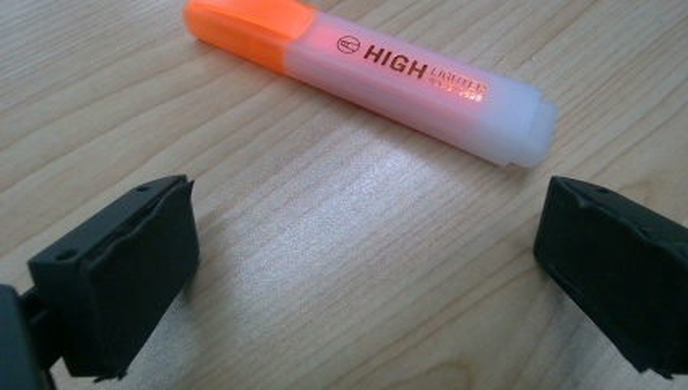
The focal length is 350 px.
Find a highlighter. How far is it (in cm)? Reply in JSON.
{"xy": [471, 108], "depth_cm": 9.7}
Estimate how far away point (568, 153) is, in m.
0.109
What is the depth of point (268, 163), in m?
0.106
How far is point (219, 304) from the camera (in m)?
0.090
